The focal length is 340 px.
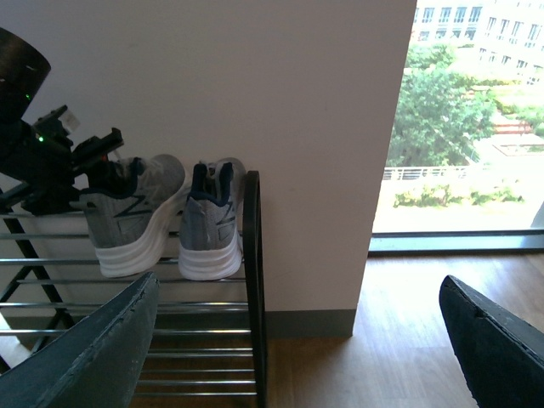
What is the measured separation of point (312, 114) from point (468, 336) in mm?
508

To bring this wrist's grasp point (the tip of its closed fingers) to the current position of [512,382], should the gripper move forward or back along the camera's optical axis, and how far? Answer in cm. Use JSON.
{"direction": "back", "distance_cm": 2.7}

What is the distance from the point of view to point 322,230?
696mm

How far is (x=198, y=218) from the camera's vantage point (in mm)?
383

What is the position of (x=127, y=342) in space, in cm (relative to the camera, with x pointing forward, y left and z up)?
(8.0, 3.4, -3.2)

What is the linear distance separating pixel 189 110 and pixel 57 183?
25.4 cm

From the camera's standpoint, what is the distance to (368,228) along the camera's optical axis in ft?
2.292

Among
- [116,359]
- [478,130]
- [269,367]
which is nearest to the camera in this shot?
[116,359]

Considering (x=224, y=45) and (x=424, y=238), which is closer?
(x=224, y=45)

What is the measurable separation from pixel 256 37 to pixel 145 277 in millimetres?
480

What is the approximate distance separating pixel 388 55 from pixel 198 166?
0.329 meters

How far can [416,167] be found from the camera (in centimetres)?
113.7

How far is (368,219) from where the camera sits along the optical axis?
0.685 metres

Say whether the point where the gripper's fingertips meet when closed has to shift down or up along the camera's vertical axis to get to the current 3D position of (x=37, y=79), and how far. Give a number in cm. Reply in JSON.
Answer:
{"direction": "up", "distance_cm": 13.9}

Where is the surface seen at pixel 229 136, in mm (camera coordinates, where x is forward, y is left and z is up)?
(577, 72, 122)

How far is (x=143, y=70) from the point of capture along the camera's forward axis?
51.6 cm

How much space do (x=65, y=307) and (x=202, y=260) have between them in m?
0.572

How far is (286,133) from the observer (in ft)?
1.887

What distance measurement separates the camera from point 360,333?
36.90 inches

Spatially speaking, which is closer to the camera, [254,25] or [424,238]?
[254,25]

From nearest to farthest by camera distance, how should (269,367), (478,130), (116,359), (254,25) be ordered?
(116,359) → (254,25) → (269,367) → (478,130)

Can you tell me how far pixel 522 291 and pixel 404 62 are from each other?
946 millimetres

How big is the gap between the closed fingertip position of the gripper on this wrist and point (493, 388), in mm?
53

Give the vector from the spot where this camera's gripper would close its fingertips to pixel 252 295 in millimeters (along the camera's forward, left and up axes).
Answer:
(435, 40, -115)

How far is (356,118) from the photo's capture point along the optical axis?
1.847ft

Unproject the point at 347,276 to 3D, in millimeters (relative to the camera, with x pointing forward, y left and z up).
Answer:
(781, -173, -158)

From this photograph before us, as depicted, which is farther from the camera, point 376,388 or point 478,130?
point 478,130
